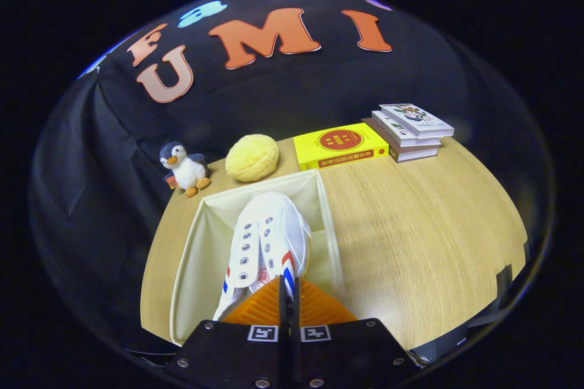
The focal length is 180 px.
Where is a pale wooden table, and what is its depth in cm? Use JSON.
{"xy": [426, 231], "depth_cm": 27.6}
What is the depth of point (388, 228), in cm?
30.7
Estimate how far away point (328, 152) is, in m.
0.457
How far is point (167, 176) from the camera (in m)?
0.566
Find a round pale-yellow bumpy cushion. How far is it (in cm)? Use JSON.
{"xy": [252, 157], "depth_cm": 45.9}
